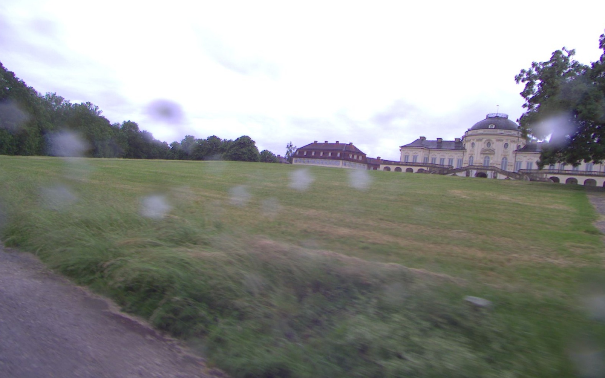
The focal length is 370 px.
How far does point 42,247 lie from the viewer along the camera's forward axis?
717 cm

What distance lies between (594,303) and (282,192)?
46.4 feet

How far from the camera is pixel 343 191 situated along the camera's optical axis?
1915cm

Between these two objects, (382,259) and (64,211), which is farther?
(64,211)

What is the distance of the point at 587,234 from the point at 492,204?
5518 millimetres

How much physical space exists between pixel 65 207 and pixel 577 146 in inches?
1645

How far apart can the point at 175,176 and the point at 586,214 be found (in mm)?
22192

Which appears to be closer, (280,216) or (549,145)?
(280,216)

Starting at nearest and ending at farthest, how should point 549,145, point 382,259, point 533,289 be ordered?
point 533,289
point 382,259
point 549,145

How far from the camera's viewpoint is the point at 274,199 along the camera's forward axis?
14.8m

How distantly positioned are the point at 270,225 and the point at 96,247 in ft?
12.3

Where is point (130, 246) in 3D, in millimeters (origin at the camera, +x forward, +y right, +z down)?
(5896, -2661, 868)

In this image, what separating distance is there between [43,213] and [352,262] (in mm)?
6436

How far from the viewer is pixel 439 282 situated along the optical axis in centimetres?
500

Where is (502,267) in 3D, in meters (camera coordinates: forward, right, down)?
(6.45, 3.60, 1.36)

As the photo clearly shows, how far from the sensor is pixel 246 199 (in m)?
14.9

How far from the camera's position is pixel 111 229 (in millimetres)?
7049

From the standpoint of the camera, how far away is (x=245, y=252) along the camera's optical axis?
5398 millimetres

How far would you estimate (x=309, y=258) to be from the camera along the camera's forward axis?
4.89 metres

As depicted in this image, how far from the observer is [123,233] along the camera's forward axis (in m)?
6.52

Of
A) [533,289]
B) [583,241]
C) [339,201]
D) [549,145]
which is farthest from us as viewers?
[549,145]

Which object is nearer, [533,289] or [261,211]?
[533,289]

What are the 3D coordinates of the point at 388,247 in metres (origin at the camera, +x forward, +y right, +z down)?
(7.56, 1.79, 1.15)
